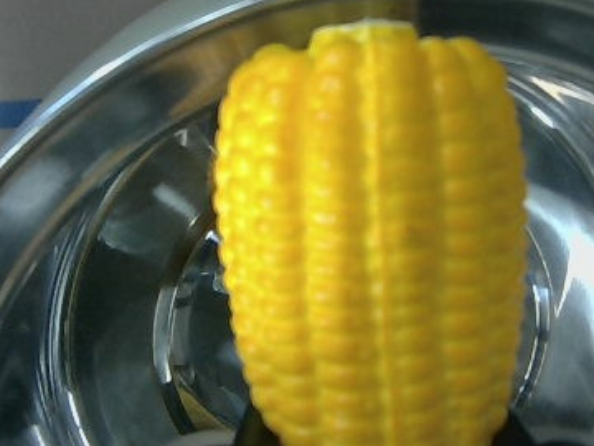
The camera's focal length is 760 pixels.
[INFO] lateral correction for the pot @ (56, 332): Left
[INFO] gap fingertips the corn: 0.066 metres
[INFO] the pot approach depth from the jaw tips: 0.058 metres
